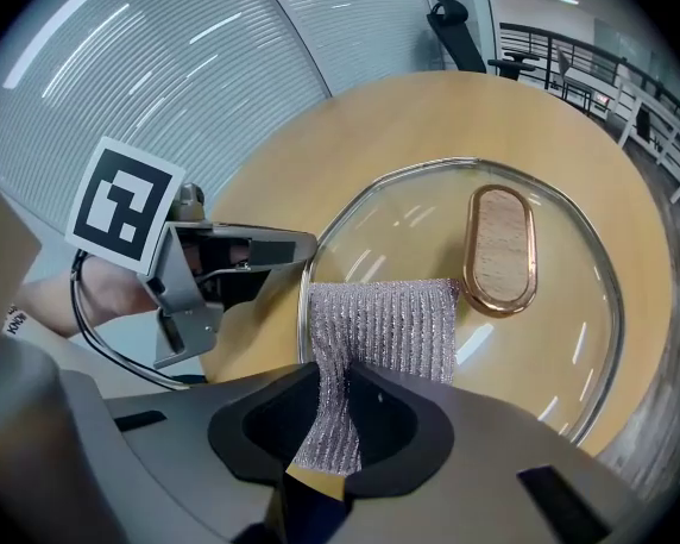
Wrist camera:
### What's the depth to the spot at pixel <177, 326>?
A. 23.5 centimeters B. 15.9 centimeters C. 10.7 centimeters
C

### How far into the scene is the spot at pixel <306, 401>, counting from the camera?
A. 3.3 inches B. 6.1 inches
A

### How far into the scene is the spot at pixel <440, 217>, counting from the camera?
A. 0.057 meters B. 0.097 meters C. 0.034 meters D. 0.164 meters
D

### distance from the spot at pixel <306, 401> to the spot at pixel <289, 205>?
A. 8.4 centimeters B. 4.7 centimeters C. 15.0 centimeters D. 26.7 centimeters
D

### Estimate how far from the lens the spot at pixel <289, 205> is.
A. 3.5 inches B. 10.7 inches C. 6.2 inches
B

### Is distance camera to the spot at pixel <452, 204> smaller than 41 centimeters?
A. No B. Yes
B

